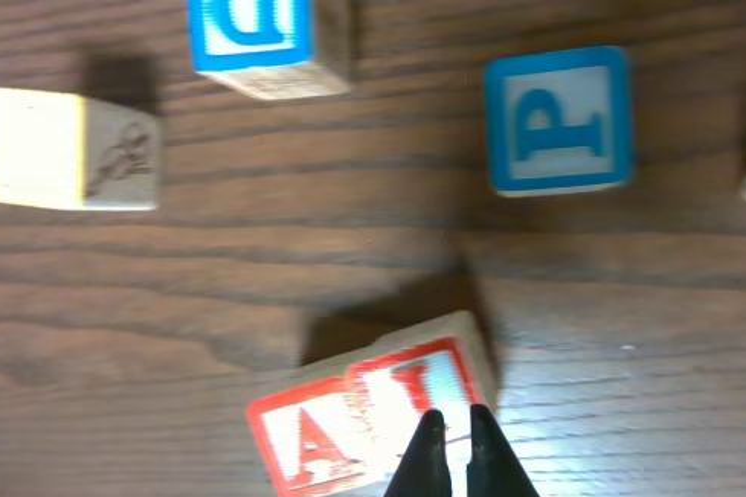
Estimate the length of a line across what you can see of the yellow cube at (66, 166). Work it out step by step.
Actual span ~ 3.0 cm
Endpoints: (64, 210), (71, 93)
Span in pixels = sqrt((71 - 64)**2 + (210 - 93)**2) = 117 px
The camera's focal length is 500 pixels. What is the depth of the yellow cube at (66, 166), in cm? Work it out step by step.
Depth = focal length * actual span / span in pixels = 500 * 3.0 / 117 = 12.8 cm
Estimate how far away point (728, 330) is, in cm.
13.6
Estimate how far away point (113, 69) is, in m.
0.156
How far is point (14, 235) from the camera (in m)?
0.169
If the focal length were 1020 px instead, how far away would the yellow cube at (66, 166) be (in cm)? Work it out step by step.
Depth = focal length * actual span / span in pixels = 1020 * 3.0 / 117 = 26.2 cm
